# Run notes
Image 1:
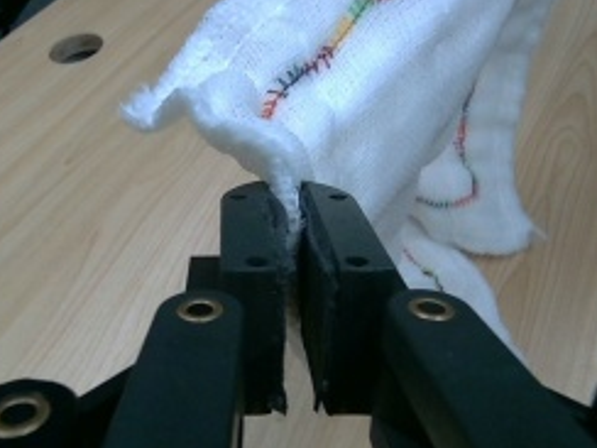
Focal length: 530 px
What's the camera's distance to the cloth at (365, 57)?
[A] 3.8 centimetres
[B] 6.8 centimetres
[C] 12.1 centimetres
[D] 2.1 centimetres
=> [C] 12.1 centimetres
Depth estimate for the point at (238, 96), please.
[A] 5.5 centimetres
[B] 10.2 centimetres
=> [B] 10.2 centimetres
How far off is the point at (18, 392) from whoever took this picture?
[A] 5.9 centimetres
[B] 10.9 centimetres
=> [A] 5.9 centimetres
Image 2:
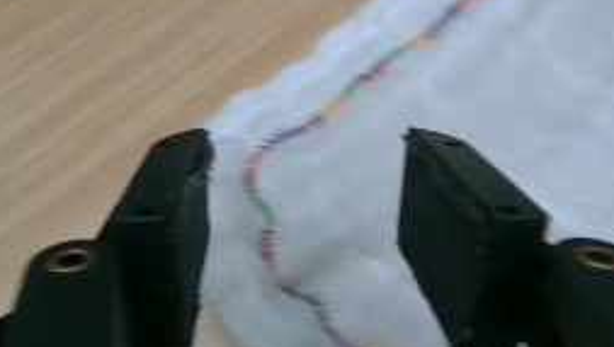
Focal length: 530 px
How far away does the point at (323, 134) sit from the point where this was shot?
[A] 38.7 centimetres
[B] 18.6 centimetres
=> [B] 18.6 centimetres
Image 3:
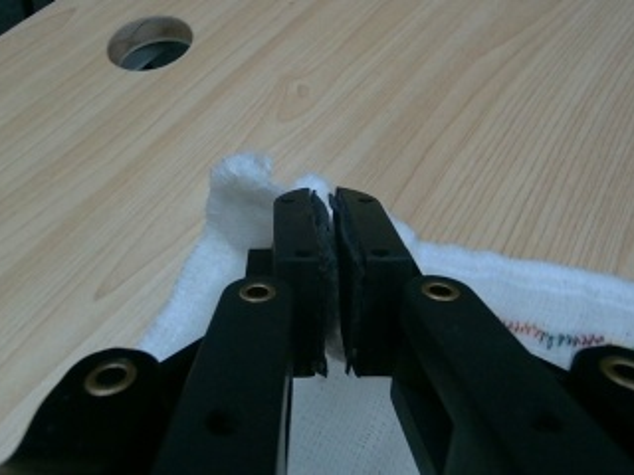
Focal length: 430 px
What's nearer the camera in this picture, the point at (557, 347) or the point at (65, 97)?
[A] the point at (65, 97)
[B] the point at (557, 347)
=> [B] the point at (557, 347)
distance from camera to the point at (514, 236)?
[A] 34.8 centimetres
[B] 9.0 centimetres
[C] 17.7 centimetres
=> [C] 17.7 centimetres
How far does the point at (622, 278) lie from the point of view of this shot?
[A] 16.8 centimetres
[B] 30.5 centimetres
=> [A] 16.8 centimetres
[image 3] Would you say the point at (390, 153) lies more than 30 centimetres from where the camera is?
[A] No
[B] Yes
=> [A] No
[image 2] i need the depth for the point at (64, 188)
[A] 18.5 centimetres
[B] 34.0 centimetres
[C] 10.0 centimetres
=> [A] 18.5 centimetres
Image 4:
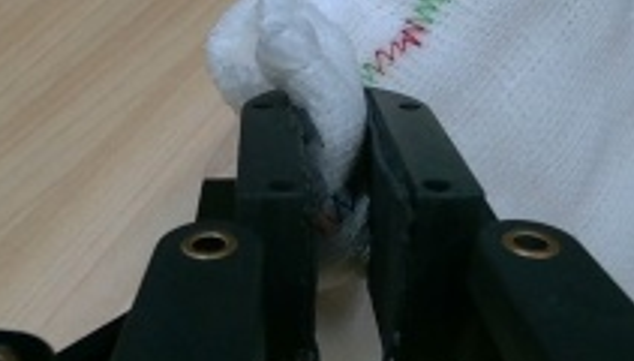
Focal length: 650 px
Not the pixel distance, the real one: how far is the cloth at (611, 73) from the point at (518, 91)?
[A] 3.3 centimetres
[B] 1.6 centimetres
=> [A] 3.3 centimetres
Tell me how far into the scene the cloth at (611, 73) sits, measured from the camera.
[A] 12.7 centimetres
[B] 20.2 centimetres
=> [A] 12.7 centimetres
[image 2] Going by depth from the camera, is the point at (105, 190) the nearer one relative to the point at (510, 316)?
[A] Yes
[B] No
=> [B] No
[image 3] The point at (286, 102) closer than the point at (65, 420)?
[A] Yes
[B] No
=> [B] No
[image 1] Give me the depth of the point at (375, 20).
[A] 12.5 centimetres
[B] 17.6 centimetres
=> [A] 12.5 centimetres
